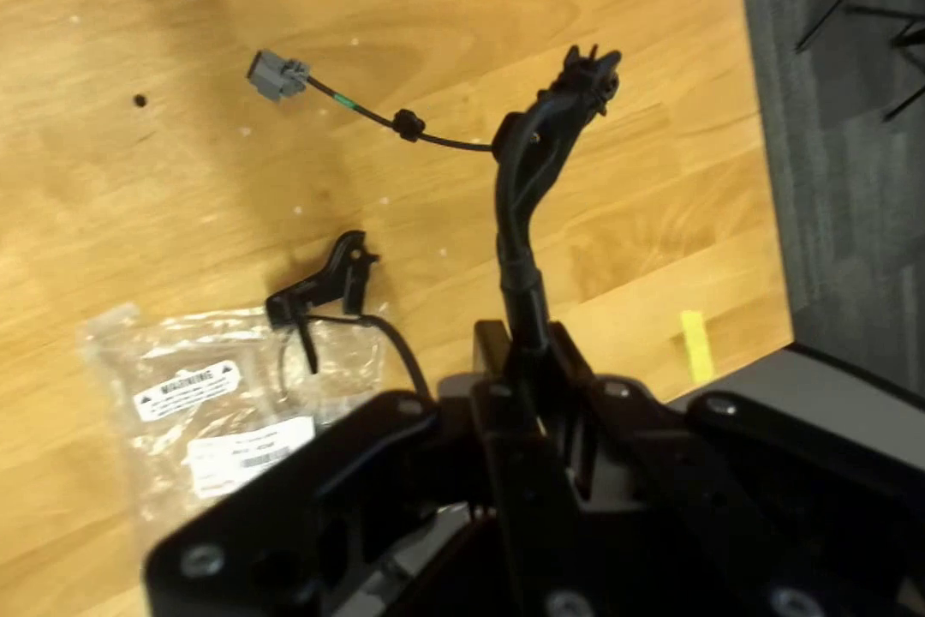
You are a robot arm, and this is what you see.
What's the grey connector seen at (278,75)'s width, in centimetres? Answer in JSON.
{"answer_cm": 4.2}
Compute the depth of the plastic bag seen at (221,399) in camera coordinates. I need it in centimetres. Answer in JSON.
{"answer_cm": 53.5}
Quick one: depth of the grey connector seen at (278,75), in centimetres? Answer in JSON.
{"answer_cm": 47.6}
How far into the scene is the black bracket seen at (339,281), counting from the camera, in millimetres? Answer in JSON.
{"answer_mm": 527}
